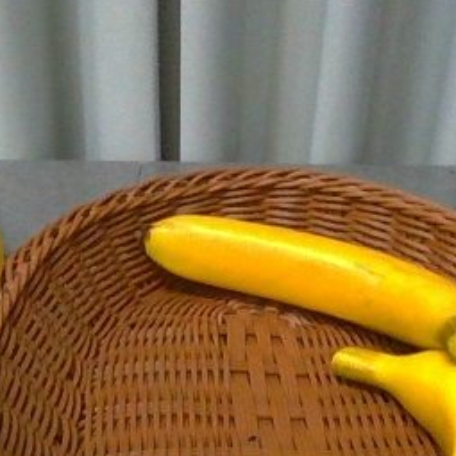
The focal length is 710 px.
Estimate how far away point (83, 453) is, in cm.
30.7
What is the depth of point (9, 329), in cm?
31.1
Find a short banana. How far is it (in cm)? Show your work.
Position in the image: (353, 283)
Endpoints: (310, 308), (332, 238)
Size in the image = sqrt((332 - 310)^2 + (308 - 238)^2) = 73 px
True size ≈ 4.0 cm
Distance = focal length * true size / size in the image = 710 * 4.0 / 73 = 38.9 cm
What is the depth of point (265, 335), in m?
0.386
